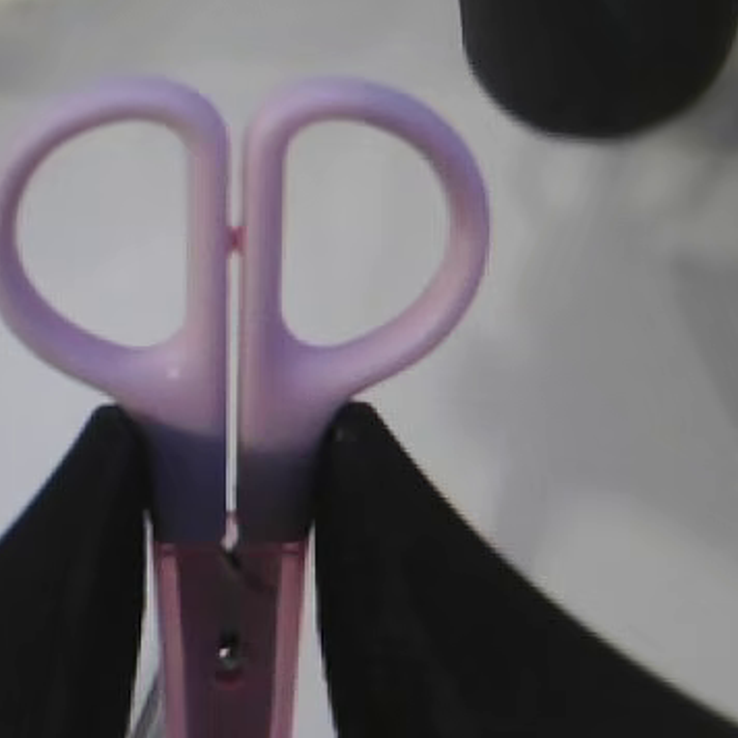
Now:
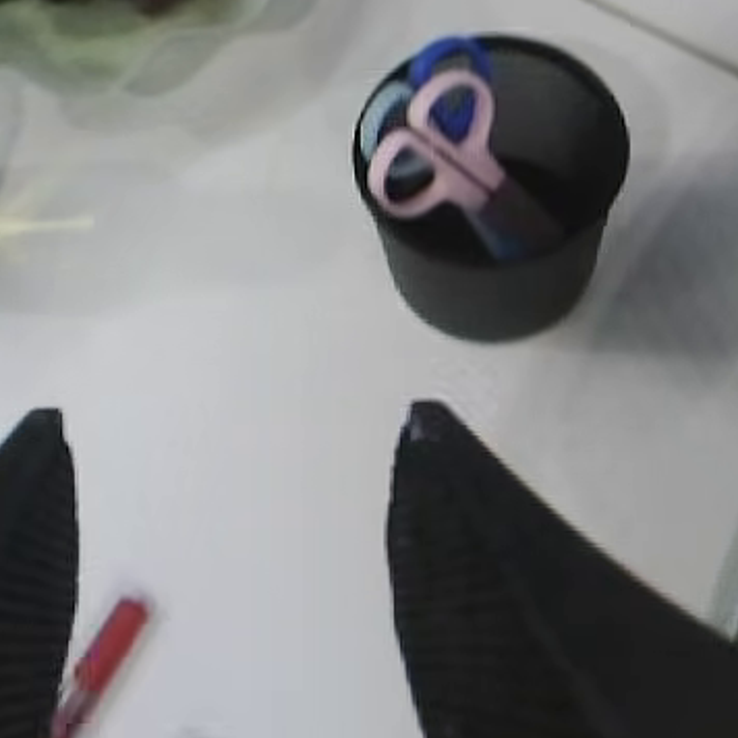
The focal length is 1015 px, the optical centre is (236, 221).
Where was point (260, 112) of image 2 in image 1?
out of view
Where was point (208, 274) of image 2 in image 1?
[233, 44]
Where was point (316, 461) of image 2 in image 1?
[352, 265]
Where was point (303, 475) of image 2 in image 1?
[335, 282]
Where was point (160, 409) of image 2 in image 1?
[163, 200]
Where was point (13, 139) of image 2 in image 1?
out of view
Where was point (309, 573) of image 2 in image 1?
hidden
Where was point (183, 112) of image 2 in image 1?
out of view
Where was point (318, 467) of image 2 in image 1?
[355, 272]
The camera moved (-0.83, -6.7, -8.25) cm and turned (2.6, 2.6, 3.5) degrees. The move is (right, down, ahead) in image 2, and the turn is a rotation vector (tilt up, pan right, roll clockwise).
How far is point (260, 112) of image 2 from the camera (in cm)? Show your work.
In image 1: out of view, so can't triangulate
Depth ≈ 45.6 cm
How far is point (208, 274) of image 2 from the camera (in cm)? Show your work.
In image 1: (233, 44)
Lens distortion: small
Corrected for the turn = (233, 44) rotated by (-2.6, -2.6, -3.5) degrees = (178, 93)
Shift in y = 93 − 274 = -181 px
Pixels from centre = 93 − 221 = -128 px
Depth = (focal length × move down − pixels from centre × move ahead) ÷ shift = (1015 × (-6.7) − (-128) × (-8.25)) ÷ (-181) = (-6800.5 − 1056) ÷ (-181) = -7856.5 ÷ (-181) = 43.4 cm
